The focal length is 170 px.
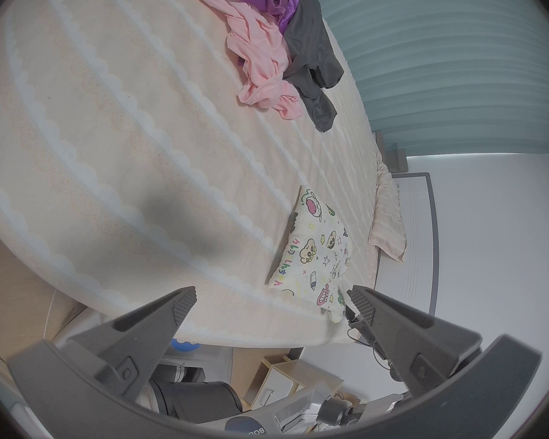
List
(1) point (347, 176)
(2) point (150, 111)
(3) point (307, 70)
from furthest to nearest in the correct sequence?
(1) point (347, 176) → (3) point (307, 70) → (2) point (150, 111)

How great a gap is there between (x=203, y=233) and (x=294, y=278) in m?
0.154

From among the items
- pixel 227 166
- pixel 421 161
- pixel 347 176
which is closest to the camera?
pixel 227 166

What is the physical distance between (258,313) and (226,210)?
17.2cm

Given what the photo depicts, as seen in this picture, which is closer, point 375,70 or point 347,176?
point 347,176

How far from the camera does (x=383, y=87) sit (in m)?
0.987

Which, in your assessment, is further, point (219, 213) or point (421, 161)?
point (421, 161)

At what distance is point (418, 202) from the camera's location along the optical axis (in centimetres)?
111.1

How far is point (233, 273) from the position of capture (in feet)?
0.697

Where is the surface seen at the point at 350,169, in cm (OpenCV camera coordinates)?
(28.5, -18.3, 57.2)

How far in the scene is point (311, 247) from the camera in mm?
281

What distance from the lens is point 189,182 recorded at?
0.166 m

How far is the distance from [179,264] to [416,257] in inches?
52.86

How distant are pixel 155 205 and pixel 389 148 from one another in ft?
6.976

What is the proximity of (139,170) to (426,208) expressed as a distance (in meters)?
1.630

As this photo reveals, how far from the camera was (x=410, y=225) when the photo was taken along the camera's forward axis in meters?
1.065

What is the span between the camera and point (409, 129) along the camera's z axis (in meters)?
1.203

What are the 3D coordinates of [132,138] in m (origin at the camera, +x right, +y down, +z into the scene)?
(-0.135, -0.075, 0.116)

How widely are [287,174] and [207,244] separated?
7.18 inches

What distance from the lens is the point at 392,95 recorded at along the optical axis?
1012mm

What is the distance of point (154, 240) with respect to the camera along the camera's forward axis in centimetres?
14.0

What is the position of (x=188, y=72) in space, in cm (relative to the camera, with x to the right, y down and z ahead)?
(-10.6, -17.9, 14.5)

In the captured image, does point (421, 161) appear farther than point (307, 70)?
Yes
